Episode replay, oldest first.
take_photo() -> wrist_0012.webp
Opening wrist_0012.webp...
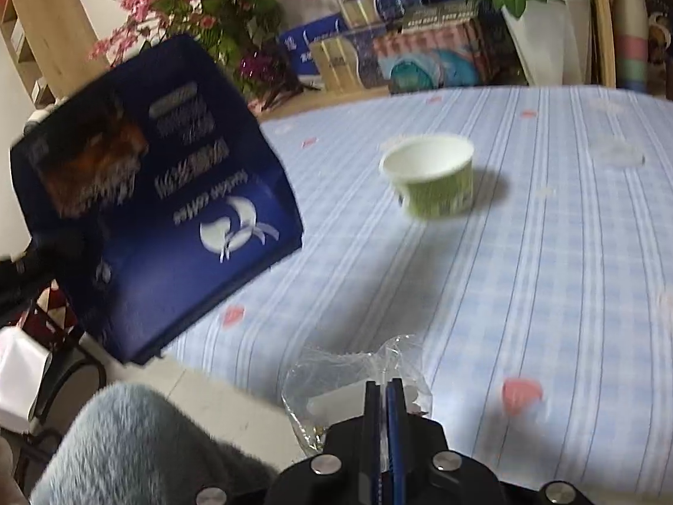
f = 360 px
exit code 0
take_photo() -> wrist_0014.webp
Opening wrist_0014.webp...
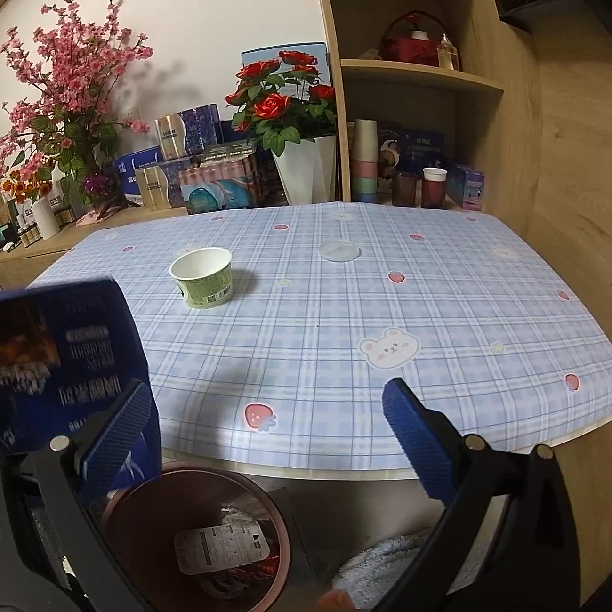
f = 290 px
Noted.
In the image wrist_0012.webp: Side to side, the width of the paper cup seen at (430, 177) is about 3.0 in.
